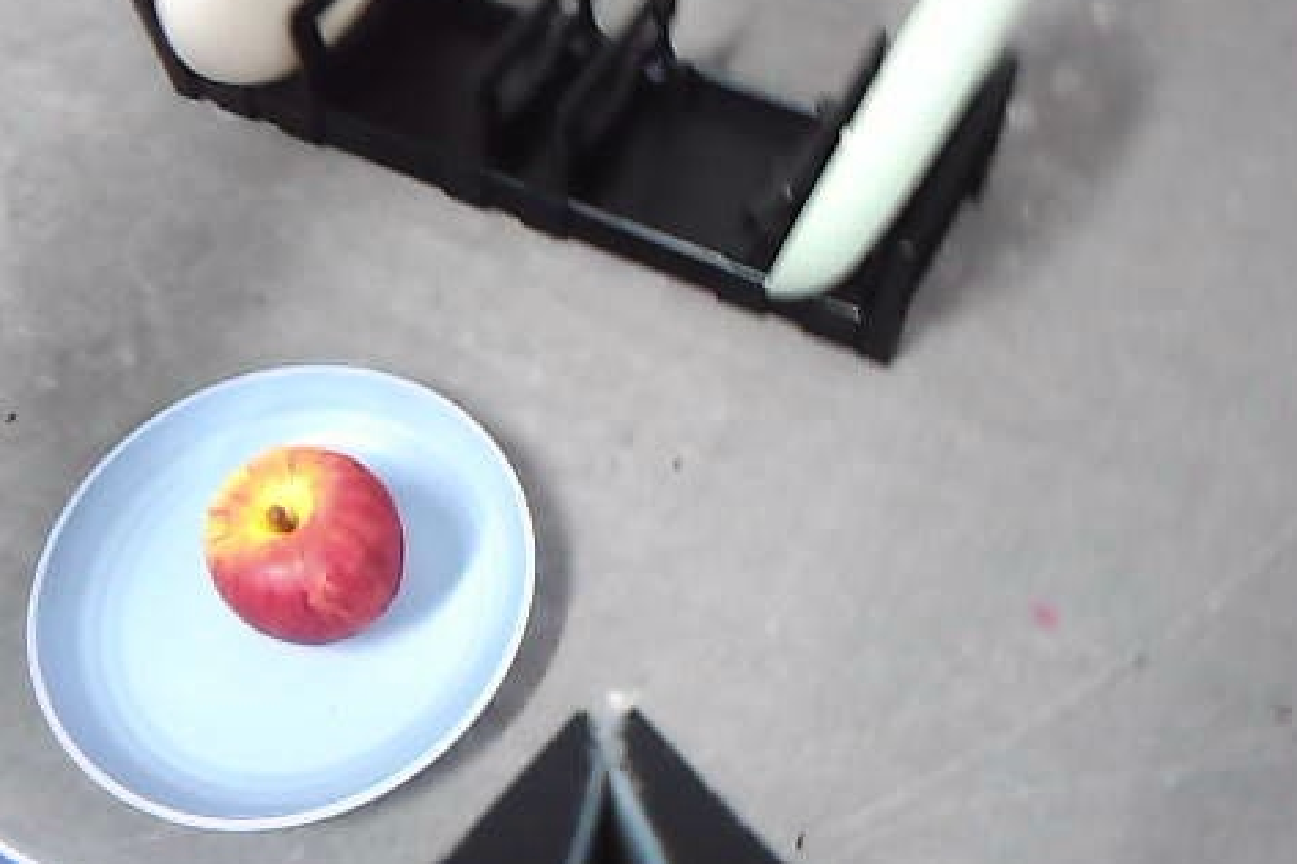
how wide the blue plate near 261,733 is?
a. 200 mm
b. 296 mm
a.
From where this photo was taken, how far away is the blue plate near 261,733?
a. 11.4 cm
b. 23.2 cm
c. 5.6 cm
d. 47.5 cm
d.
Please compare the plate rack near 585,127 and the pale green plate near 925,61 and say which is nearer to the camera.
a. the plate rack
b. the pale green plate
b.
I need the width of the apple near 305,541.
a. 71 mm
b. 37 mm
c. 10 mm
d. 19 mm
a.
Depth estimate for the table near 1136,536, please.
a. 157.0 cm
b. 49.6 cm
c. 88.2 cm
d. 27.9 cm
b.
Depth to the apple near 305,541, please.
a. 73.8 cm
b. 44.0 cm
b.
